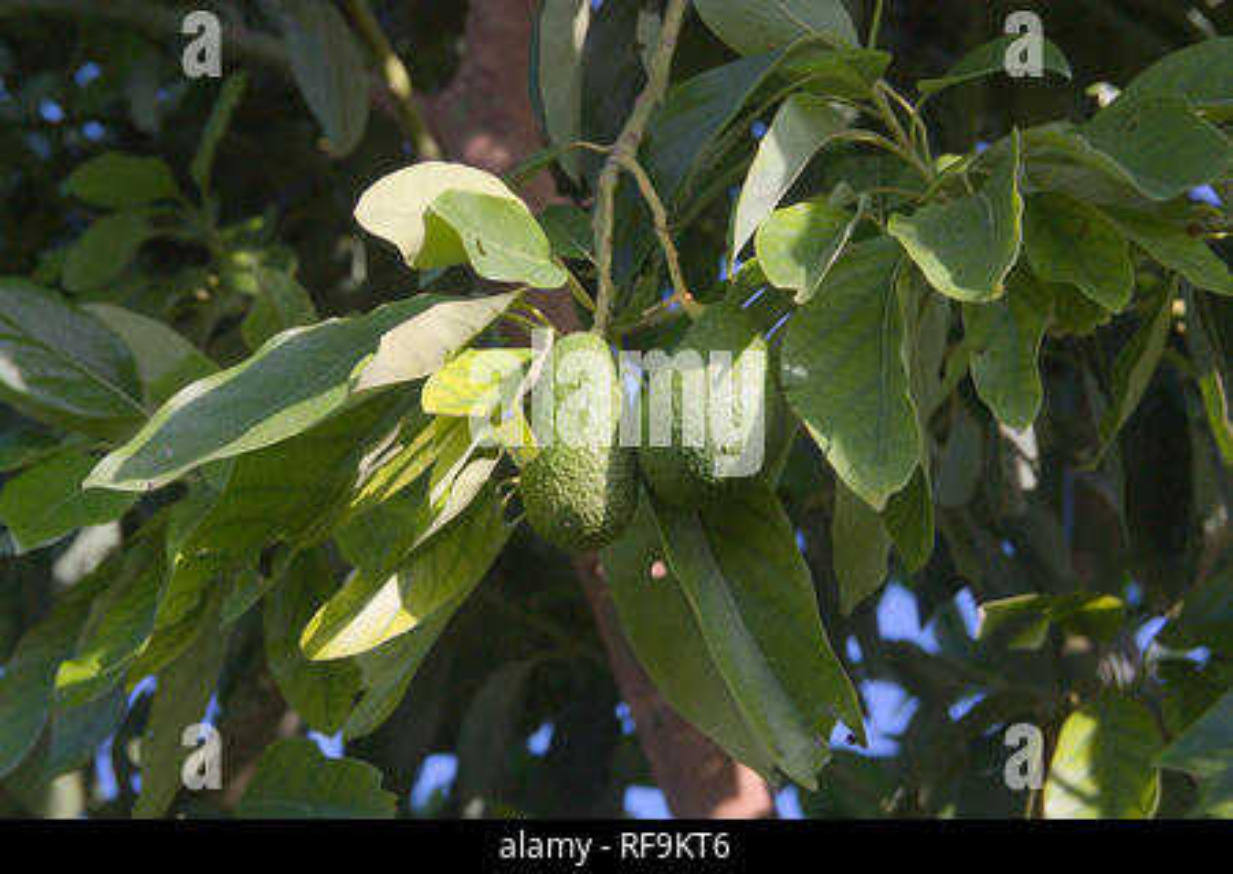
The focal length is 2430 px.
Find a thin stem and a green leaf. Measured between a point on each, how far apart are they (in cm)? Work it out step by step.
Thin stem: pixel (661, 234), depth ~ 116.1 cm
Green leaf: pixel (272, 393), depth ~ 107.4 cm
Gap in the image plane ~ 19.0 cm
Depth gap = 116.1 - 107.4 = 8.7 cm
Total distance = sqrt(gap in the image plane**2 + depth gap**2) = sqrt(19.0**2 + 8.7**2) = 20.9 cm
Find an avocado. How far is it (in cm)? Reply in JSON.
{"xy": [579, 450], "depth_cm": 108.6}
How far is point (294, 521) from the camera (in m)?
1.141
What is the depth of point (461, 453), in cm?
110.8
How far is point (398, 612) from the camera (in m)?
1.133
